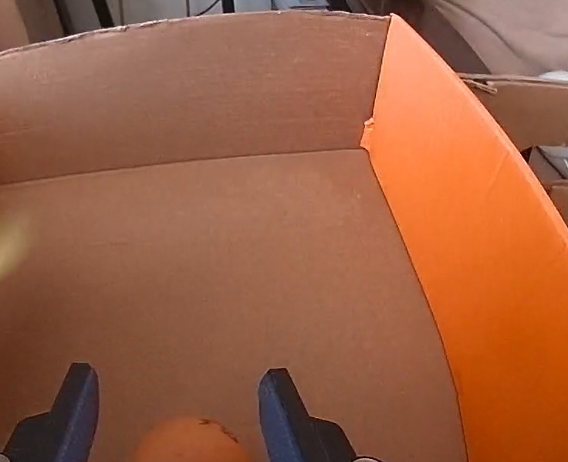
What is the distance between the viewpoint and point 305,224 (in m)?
0.257

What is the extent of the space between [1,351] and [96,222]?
9.1cm

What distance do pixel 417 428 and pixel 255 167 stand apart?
0.175 metres

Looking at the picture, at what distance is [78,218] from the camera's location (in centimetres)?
25.6

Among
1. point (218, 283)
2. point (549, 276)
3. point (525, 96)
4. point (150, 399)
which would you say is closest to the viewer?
point (549, 276)

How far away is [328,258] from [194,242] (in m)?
0.070

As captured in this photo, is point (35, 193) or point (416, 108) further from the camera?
point (35, 193)

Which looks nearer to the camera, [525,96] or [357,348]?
[357,348]

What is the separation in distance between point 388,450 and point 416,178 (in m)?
0.129

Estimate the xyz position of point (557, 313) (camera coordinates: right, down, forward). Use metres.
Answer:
(0.088, 0.024, 0.131)

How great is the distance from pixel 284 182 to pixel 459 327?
0.134 m

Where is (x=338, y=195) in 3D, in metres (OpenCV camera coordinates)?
(0.032, -0.020, 0.273)

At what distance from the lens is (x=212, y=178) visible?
28.0cm

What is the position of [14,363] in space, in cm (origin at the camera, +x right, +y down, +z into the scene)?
(-12.5, 6.3, 19.2)

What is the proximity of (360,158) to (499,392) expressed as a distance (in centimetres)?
17.4

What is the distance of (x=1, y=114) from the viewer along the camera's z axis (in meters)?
0.242

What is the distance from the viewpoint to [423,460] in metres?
0.172

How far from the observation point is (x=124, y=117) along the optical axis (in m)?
0.262

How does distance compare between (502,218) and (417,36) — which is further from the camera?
(417,36)

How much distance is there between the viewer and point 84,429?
0.285ft

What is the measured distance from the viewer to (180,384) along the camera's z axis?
0.632 ft

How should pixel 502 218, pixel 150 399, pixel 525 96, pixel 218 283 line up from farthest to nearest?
pixel 525 96 > pixel 218 283 > pixel 150 399 > pixel 502 218

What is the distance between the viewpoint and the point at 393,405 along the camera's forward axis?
7.45 inches
